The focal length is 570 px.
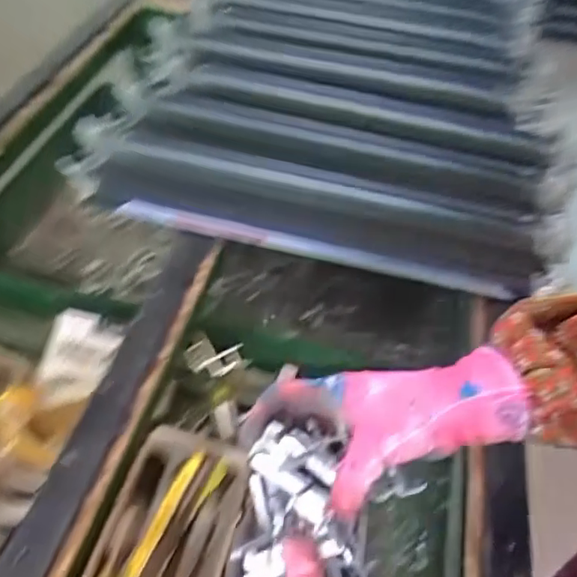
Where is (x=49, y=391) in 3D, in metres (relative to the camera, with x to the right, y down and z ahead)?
(-0.256, 0.111, 0.613)

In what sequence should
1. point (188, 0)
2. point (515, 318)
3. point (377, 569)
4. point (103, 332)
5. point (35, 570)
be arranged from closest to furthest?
point (515, 318) → point (35, 570) → point (377, 569) → point (103, 332) → point (188, 0)

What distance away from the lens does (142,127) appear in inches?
26.76

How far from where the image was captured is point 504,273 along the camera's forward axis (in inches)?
23.08

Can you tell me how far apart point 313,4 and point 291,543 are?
0.776 m

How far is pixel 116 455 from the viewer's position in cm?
48.4

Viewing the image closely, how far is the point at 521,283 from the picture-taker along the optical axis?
57.0 centimetres

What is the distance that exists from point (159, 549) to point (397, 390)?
0.811 feet

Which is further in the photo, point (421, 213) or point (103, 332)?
point (103, 332)

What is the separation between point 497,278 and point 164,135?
404mm

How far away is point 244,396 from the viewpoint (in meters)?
0.661

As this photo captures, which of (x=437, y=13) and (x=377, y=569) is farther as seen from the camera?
(x=437, y=13)

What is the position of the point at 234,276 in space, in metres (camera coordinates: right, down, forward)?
(-0.080, -0.017, 0.843)

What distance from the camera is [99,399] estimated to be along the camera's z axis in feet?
1.628

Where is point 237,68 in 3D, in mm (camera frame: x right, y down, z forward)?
(-68, -297, 771)

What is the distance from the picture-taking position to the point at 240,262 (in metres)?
0.833

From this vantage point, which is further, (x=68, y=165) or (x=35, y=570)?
(x=68, y=165)

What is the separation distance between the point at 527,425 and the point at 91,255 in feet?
2.372

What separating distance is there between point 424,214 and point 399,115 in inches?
7.46

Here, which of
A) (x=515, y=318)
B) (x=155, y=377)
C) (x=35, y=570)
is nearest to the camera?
(x=515, y=318)

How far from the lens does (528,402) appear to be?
345mm

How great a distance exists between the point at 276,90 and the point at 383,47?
175 millimetres

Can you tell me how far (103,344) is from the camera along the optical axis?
2.118ft
